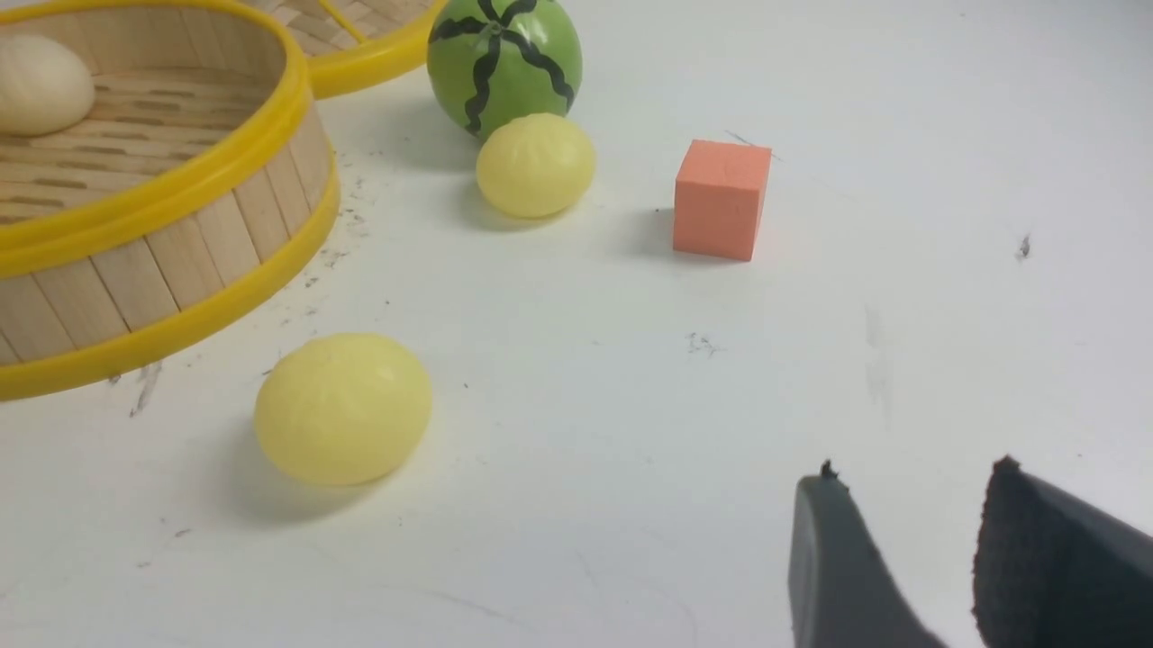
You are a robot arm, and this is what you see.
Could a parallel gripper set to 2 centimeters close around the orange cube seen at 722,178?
No.

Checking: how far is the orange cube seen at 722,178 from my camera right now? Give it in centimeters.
It's 32.3 centimeters away.

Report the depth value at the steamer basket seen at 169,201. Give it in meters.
Looks like 0.287 meters.

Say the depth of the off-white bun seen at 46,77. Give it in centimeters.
37.6 centimeters, roughly.

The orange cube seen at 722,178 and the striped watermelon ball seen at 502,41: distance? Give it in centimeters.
Roughly 12.1 centimeters in a straight line.

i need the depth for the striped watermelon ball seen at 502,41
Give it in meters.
It's roughly 0.363 meters from the lens.

